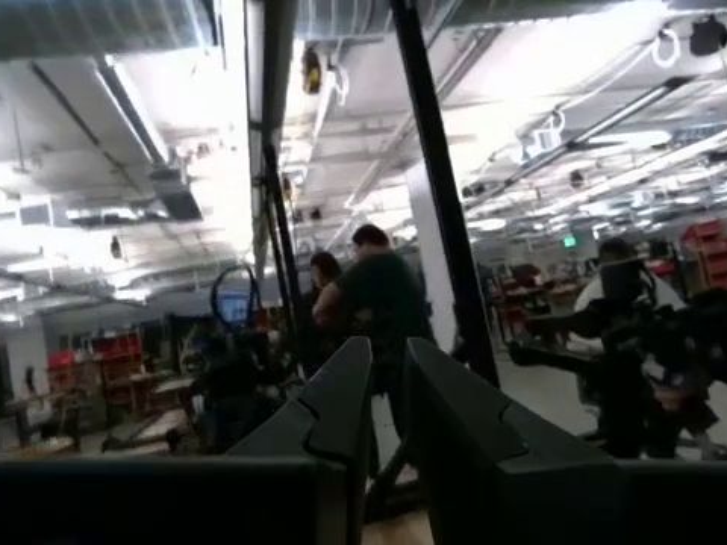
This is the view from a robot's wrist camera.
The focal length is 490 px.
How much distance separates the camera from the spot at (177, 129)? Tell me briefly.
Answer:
The depth is 4.17 m.
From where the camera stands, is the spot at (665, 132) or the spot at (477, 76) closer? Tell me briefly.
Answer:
The spot at (477, 76) is nearer the lens.
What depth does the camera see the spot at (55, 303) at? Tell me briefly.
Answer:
I'd say 4.94 m.
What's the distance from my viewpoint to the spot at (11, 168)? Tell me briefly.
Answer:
Approximately 4.13 m.
